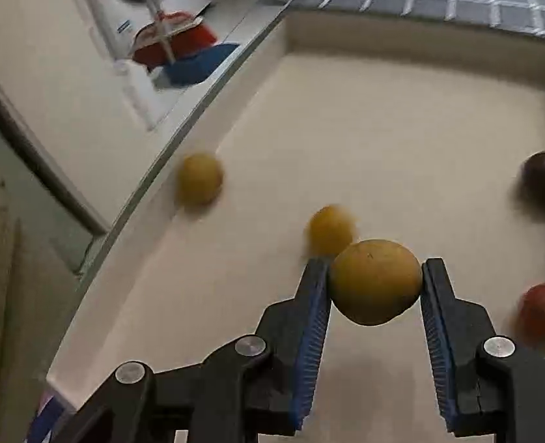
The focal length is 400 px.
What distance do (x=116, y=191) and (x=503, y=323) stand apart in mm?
1002

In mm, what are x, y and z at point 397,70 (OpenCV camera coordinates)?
(83, -103, 250)

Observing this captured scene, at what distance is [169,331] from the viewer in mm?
186

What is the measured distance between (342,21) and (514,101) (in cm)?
13.3

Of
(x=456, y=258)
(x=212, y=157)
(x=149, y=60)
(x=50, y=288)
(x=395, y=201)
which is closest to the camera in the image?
(x=456, y=258)

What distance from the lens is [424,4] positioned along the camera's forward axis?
29.7cm

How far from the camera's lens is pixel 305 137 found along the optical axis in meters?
0.23

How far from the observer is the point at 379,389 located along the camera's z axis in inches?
5.81

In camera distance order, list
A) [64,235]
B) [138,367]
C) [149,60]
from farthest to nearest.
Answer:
[149,60], [64,235], [138,367]

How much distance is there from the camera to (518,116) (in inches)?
8.00

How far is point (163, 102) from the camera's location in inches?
49.24

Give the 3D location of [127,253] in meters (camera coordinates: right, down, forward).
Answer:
(-0.074, 0.018, 0.195)

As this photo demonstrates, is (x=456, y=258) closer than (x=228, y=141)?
Yes

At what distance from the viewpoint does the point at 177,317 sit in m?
0.19

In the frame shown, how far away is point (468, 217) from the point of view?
17.9 cm

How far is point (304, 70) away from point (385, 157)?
103mm

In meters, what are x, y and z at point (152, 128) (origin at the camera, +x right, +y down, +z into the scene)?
(-0.381, -0.272, 1.189)

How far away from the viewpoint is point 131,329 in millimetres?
192

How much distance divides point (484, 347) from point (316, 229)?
4.22 inches

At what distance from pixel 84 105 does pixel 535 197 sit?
2.989ft

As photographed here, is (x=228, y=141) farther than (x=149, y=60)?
No

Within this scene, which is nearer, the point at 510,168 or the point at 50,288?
the point at 510,168

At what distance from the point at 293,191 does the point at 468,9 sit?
0.774 ft
